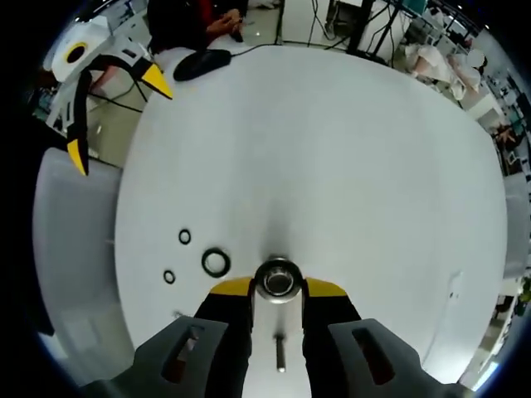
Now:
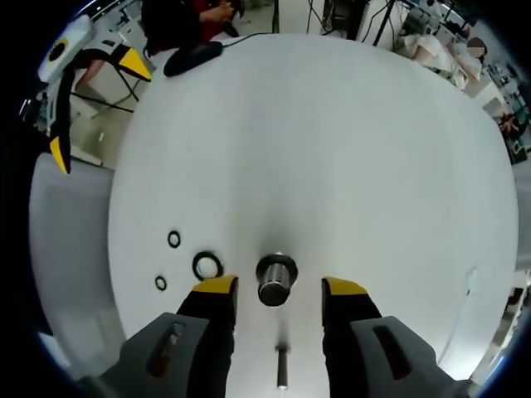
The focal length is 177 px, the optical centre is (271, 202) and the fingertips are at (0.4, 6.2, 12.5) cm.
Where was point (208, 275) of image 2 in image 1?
[216, 269]
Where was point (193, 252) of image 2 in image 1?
[203, 248]
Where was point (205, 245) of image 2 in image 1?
[213, 242]
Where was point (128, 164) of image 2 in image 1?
[137, 164]
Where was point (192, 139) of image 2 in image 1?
[201, 146]
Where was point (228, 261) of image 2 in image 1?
[234, 257]
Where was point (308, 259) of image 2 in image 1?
[303, 258]
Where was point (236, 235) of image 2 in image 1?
[241, 234]
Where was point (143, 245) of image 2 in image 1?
[152, 242]
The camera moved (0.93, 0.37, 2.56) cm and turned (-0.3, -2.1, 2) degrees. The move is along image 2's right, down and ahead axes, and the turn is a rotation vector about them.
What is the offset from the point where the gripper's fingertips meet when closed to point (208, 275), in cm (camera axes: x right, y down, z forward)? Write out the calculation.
Match in image 1: (216, 269)
Lens distortion: too large to triangulate
Depth by eye ~ 15.3 cm
Right of the camera ~ -6.1 cm
Down from the camera ~ 7.1 cm
Offset = (right, down, depth) - fingertips = (-6.1, 7.1, 15.3) - (0.4, 6.2, 12.5) = (-6.5, 0.9, 2.8) cm
If I closed now, would that point be between the fingertips? no
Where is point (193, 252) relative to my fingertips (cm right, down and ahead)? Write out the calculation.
Match in image 1: (203, 248)
Lens distortion: too large to triangulate
Depth by eye ~ 15.8 cm
Right of the camera ~ -7.7 cm
Down from the camera ~ 5.0 cm
Offset = (right, down, depth) - fingertips = (-7.7, 5.0, 15.8) - (0.4, 6.2, 12.5) = (-8.1, -1.2, 3.3) cm
If I closed now, would that point be between the fingertips? no
